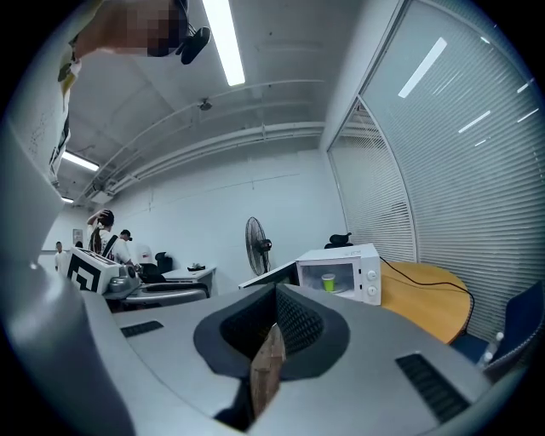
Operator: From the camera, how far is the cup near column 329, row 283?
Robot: Roughly 0.656m.
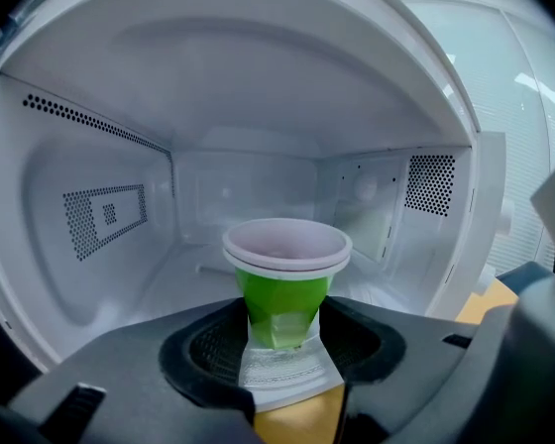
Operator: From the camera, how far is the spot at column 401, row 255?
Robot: Roughly 0.139m.
